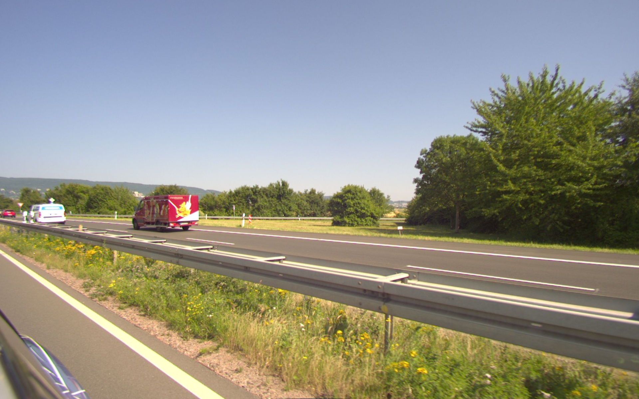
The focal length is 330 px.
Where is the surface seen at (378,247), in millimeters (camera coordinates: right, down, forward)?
(2481, 1869, 12947)

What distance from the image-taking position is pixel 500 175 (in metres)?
22.0

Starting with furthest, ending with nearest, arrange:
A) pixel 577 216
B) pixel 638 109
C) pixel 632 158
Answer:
1. pixel 577 216
2. pixel 638 109
3. pixel 632 158

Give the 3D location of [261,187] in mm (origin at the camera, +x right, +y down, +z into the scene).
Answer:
(-11593, -2266, 71886)

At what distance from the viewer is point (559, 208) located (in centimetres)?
2018

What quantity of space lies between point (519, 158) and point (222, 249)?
20806 mm

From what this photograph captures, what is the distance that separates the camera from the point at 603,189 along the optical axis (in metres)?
20.3

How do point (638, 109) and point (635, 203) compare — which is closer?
point (635, 203)

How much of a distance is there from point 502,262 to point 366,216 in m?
36.9

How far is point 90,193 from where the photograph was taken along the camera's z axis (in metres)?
79.8

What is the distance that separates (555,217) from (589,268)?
60.5 ft

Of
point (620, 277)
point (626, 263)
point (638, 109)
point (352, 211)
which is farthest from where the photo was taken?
point (352, 211)

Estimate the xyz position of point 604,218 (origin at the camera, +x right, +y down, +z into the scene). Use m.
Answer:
(16.87, 1.15, 19.29)

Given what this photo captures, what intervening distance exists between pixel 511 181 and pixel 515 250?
9.03 metres

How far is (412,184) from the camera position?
31969mm

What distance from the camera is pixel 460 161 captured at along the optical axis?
27859 millimetres

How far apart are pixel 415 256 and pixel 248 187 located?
2585 inches

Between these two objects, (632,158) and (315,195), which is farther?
(315,195)

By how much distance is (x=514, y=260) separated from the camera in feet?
32.3

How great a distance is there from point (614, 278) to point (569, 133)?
56.2 feet

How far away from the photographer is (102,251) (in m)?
9.40

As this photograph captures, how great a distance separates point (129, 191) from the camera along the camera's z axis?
78061mm
